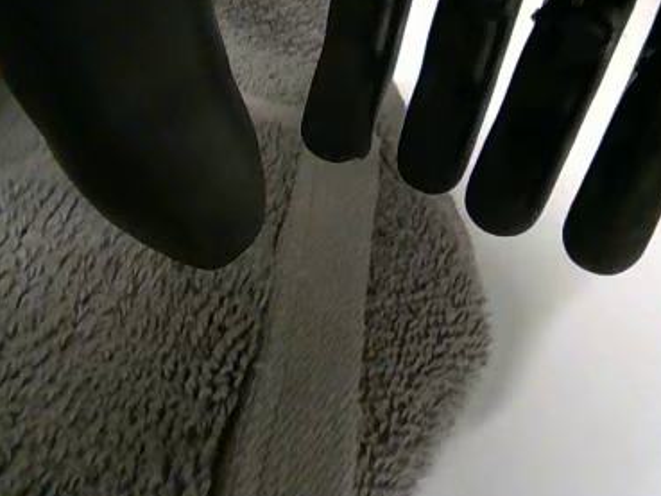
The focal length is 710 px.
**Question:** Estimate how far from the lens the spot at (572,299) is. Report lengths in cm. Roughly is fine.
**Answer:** 29 cm

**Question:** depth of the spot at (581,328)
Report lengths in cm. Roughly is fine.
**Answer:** 29 cm

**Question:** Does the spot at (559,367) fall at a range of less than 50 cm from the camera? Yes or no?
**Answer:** Yes

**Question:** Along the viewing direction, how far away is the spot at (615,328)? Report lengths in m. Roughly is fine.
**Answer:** 0.29 m

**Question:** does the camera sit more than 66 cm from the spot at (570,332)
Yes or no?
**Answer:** No

